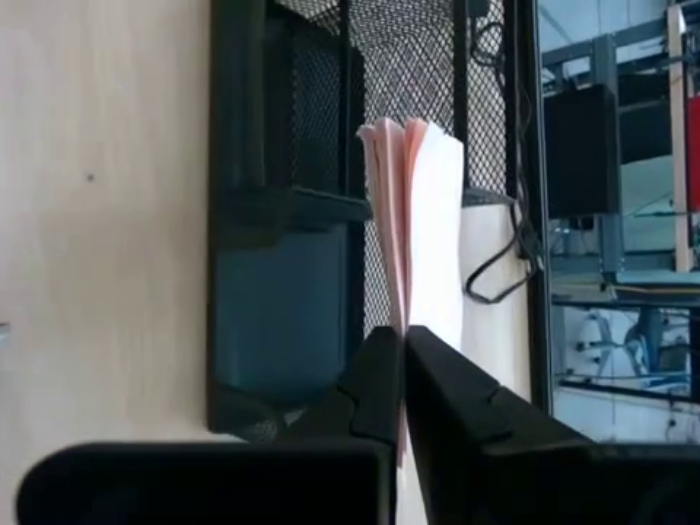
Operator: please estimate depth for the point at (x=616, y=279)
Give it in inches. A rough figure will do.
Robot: 110
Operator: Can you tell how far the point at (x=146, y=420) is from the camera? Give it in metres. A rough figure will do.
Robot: 0.20
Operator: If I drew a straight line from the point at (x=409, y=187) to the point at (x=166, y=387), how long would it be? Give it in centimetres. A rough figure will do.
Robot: 15
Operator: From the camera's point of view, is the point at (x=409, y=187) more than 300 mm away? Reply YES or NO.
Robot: NO
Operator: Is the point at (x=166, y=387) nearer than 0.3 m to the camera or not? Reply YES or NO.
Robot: YES
